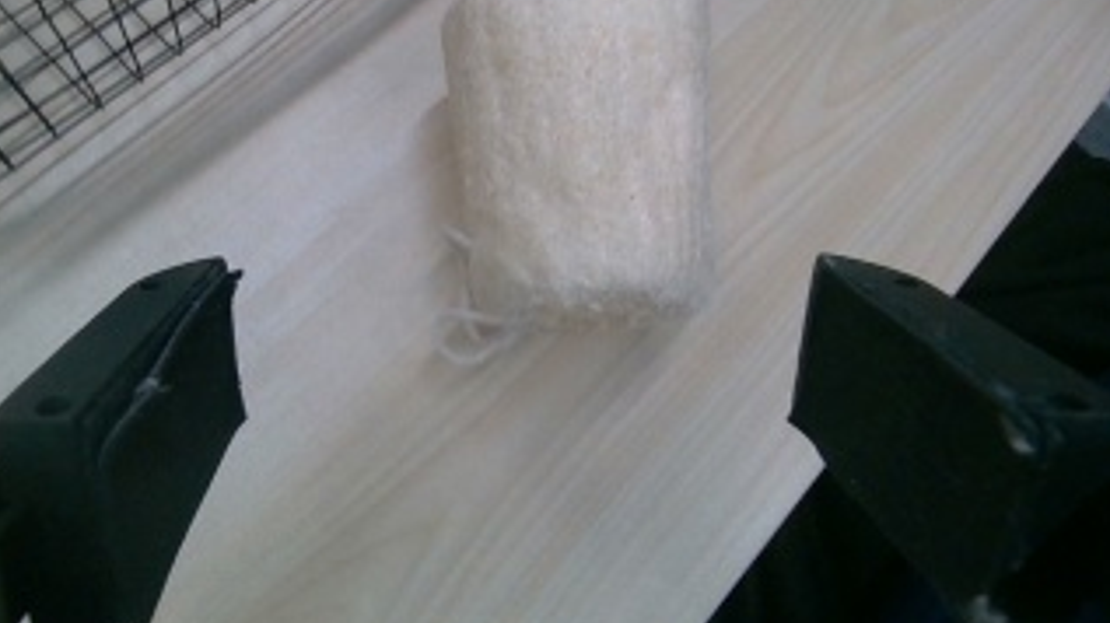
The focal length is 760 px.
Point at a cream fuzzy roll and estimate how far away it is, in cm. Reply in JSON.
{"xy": [576, 47], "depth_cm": 16.6}
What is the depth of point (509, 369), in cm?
21.0
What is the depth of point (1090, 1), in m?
0.282
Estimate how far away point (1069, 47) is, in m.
0.274
